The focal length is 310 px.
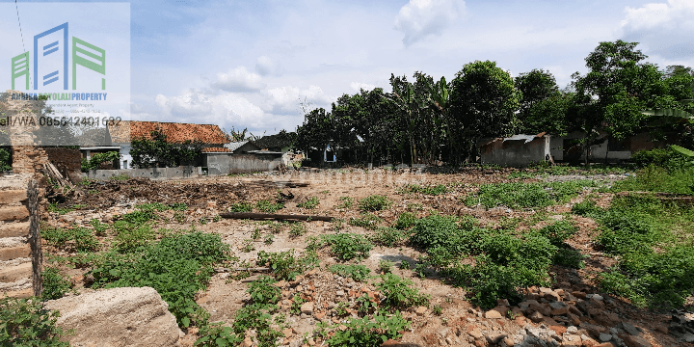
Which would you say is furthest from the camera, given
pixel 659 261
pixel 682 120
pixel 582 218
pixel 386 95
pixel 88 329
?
pixel 386 95

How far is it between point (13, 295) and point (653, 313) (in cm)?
680

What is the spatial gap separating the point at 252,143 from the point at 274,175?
682 centimetres

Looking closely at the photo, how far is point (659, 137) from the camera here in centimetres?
1686

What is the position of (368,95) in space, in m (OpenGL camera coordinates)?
(1.98, 7.08, -28.36)

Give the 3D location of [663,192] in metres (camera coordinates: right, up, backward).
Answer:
(8.35, -0.50, -8.20)

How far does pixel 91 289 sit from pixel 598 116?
79.4 feet

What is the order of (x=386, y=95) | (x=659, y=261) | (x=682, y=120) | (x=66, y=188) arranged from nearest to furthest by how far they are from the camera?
(x=659, y=261), (x=66, y=188), (x=682, y=120), (x=386, y=95)

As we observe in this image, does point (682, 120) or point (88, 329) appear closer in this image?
point (88, 329)

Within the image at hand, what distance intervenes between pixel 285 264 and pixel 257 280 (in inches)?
20.2

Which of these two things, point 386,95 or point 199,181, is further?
point 386,95

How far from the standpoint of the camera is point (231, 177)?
66.0ft

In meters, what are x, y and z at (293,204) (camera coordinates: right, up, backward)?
(-1.86, -1.09, -10.80)

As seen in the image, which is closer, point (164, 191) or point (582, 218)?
point (582, 218)

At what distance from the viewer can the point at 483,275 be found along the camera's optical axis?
166 inches

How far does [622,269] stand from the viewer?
4.68 meters

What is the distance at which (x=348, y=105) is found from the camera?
2792 cm

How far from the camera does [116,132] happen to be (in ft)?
89.8

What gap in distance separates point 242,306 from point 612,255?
593 centimetres

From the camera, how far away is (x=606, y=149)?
21.0 metres

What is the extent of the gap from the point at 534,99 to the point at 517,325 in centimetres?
2955

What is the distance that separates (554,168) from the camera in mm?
17312

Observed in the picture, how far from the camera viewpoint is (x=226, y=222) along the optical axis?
8.54 metres
